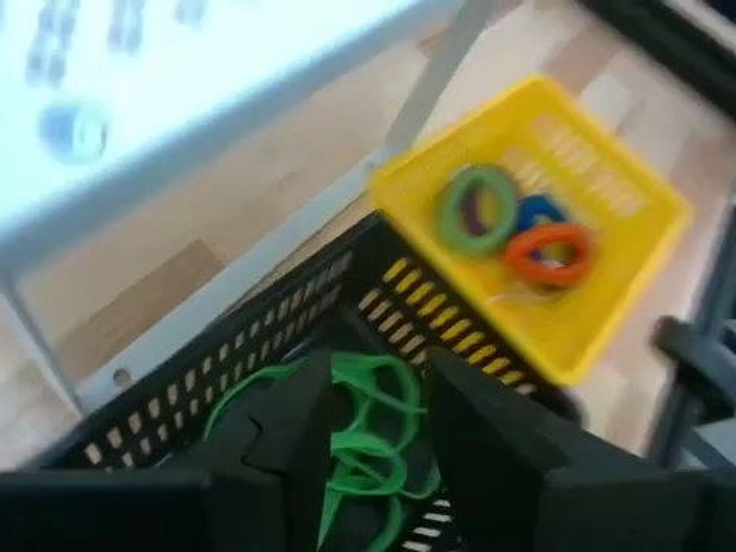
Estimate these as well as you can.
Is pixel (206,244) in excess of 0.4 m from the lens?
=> No.
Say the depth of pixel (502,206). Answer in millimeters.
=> About 279 mm.
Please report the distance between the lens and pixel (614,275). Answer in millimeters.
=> About 259 mm.
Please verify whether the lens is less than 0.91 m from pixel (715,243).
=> Yes.
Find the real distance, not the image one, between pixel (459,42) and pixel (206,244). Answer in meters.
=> About 0.146 m.
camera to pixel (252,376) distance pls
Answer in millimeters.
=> About 194 mm.
